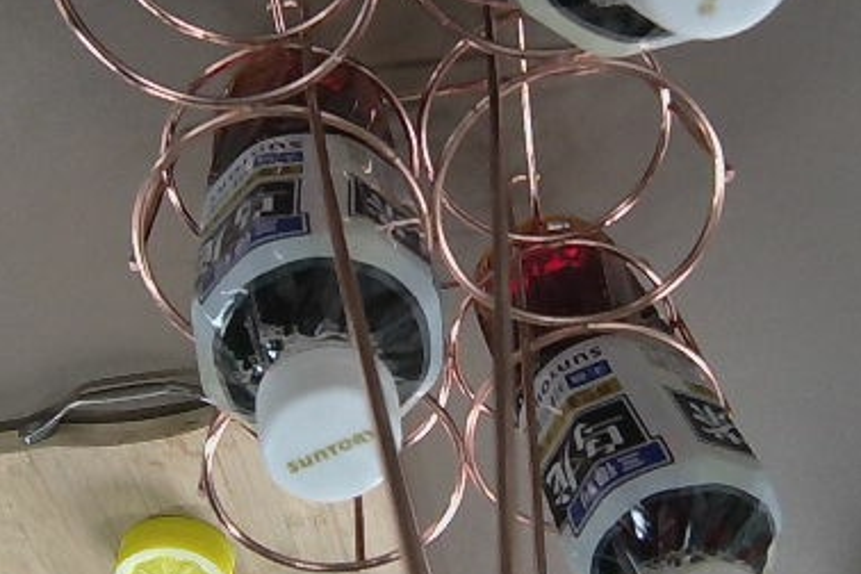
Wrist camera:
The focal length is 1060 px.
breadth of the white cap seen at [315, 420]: 3 cm.
